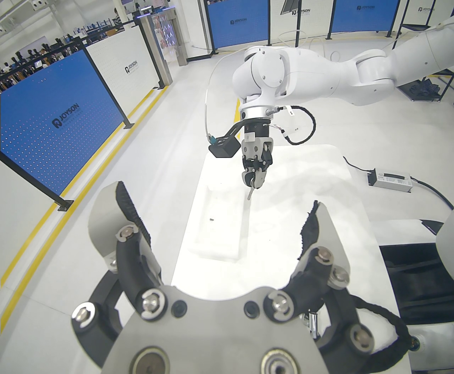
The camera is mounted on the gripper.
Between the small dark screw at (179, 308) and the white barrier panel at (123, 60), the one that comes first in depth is the small dark screw.
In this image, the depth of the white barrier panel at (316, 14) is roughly 3502 mm.
